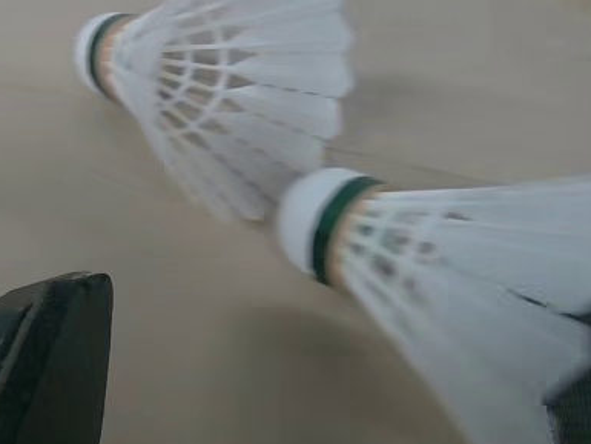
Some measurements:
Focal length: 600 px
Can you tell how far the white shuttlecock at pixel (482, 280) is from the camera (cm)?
~9.5 cm

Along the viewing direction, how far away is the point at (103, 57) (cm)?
~16.3 cm

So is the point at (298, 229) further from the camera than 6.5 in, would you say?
No

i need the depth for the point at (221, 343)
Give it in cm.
~12.1 cm

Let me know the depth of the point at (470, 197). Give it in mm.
~111 mm

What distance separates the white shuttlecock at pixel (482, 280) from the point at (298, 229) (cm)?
~4.2 cm

